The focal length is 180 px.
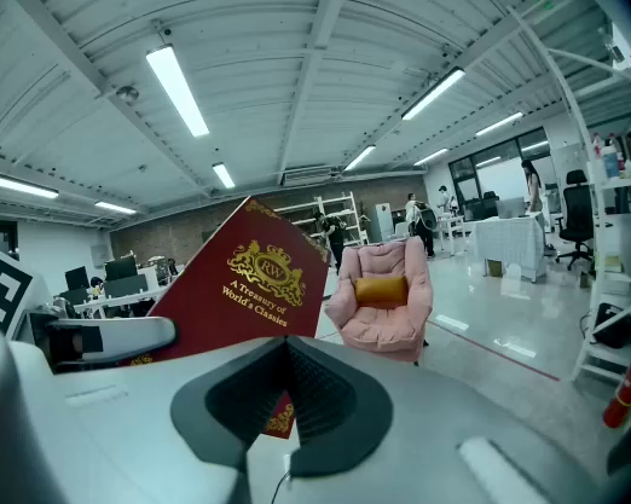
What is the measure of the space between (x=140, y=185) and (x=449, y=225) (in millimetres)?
6645

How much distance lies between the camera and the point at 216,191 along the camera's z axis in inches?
174.19

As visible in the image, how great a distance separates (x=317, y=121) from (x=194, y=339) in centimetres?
342.7

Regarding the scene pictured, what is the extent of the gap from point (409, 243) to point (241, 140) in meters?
3.006

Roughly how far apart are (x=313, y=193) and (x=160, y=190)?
3976mm

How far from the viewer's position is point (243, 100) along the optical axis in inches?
70.12

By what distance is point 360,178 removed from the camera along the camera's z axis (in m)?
5.057

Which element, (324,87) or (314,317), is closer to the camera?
(314,317)

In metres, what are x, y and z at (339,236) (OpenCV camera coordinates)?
(0.540, -0.357, 4.166)

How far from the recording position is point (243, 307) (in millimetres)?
187

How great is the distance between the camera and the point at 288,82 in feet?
5.538

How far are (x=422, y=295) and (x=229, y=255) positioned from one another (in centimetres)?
104.8

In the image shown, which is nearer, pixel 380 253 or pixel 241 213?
pixel 241 213

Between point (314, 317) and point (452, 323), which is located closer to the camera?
point (314, 317)

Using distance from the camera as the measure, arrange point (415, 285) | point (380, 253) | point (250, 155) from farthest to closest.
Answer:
point (250, 155)
point (380, 253)
point (415, 285)

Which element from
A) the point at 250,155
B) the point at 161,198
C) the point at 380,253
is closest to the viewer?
the point at 380,253

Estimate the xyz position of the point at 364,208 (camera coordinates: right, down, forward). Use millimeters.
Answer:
(1420, -1242, 5157)

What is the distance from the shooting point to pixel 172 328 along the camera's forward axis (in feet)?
0.404

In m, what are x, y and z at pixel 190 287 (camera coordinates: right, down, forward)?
(-0.125, 0.036, 0.157)

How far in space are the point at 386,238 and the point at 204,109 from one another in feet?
16.447

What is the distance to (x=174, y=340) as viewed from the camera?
0.124 meters

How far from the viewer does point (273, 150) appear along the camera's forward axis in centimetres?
332.7

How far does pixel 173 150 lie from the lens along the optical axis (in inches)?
87.49
